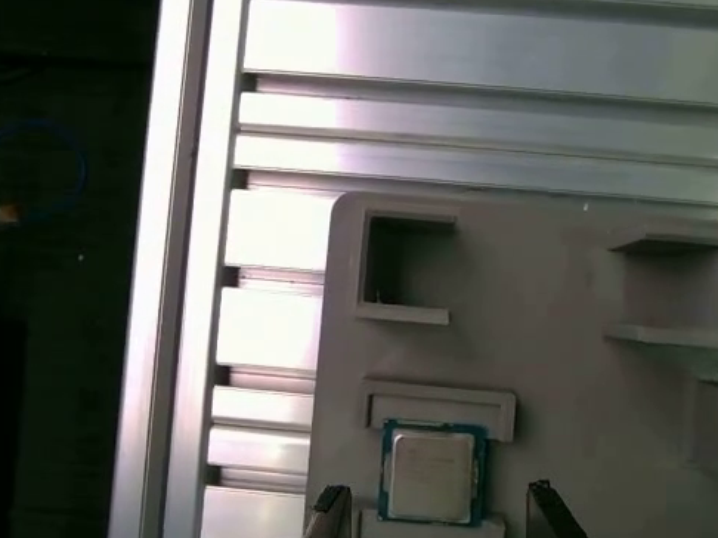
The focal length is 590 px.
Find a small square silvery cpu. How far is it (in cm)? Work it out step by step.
Position in the image: (433, 461)
Edge pixels: (382, 469), (483, 476)
Apparent size = √((483 − 382)² + (476 − 469)²) = 101 px
Real size ≈ 3.7 cm
Depth = focal length × real size / apparent size = 590 × 3.7 / 101 = 21.6 cm
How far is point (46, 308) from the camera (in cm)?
110.0
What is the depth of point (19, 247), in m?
1.106
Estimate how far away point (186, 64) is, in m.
0.241
